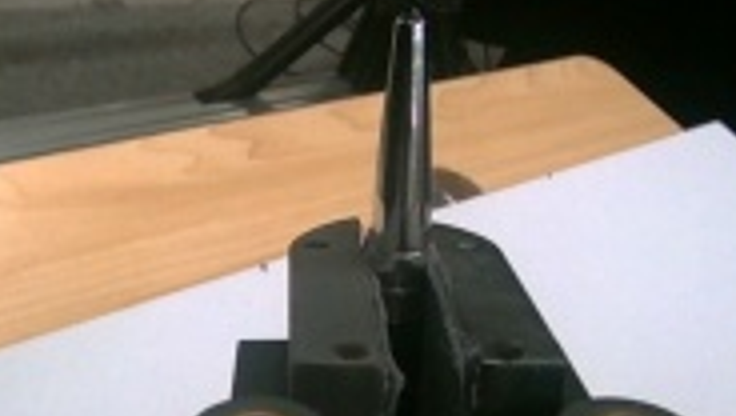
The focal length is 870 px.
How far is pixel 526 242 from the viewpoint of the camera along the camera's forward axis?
43.0 centimetres

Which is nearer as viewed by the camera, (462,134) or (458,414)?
(458,414)

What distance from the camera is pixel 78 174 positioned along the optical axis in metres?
0.378

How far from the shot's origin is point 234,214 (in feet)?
1.310

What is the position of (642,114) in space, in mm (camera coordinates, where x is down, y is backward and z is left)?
(-64, -634, -190)

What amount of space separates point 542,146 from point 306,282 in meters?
0.467

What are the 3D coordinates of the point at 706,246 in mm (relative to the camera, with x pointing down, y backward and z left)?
(22, -493, -185)

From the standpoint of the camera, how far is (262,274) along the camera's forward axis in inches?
13.65

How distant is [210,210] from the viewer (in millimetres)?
394

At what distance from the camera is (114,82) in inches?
60.99

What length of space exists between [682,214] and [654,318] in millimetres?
103

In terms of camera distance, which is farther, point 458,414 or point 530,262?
point 530,262

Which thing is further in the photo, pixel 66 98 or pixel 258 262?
pixel 66 98

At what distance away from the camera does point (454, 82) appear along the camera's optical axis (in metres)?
0.570

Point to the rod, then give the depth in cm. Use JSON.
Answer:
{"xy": [406, 142], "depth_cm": 11.0}

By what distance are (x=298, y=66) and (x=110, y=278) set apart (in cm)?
148.9

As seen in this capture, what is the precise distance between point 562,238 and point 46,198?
24.8cm

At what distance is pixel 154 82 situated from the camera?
1.587 meters
